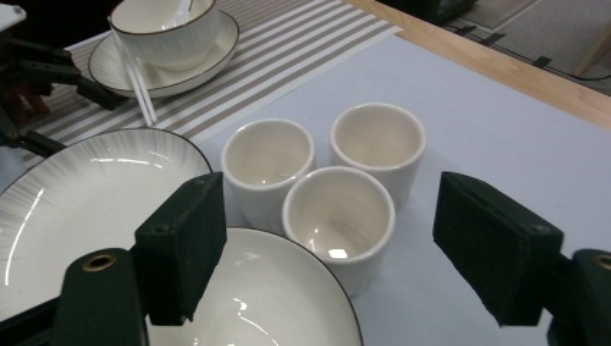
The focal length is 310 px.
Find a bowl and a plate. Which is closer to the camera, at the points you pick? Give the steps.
Bowl: at (172, 46), depth ≈ 32.3 cm
Plate: at (111, 80), depth ≈ 36.9 cm
Depths: 32.3 < 36.9
Answer: bowl
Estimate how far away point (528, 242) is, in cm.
6.4
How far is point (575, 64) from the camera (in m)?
1.341
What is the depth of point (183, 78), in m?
0.368
